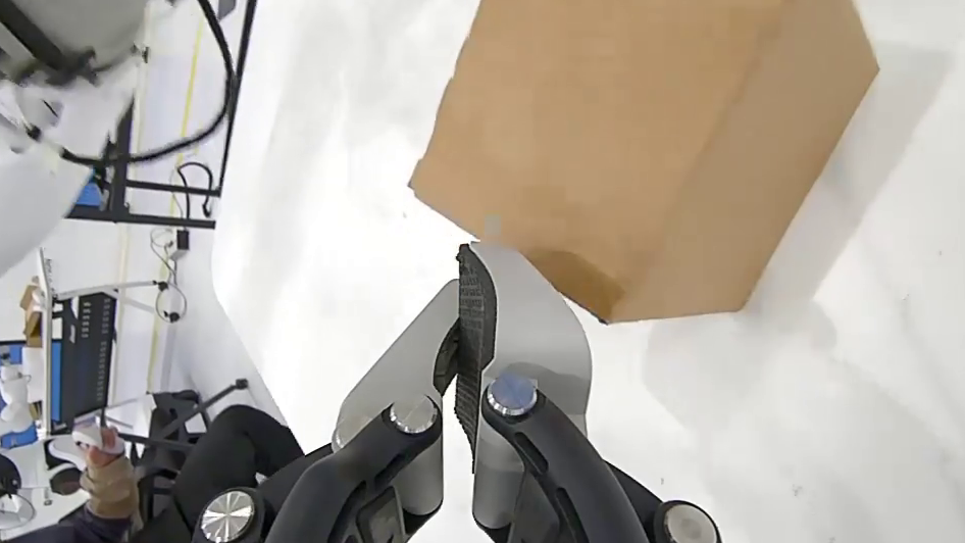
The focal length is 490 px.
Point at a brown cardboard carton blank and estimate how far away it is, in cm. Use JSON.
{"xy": [657, 83], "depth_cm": 9.9}
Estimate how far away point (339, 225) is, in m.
0.366
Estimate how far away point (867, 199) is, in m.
0.131
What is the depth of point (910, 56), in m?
0.122
